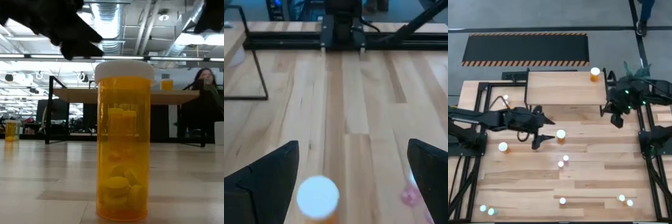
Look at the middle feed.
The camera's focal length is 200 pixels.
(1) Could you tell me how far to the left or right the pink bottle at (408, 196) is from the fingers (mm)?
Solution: right by 89 millimeters
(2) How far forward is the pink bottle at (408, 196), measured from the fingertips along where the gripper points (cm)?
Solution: 12.3 centimeters
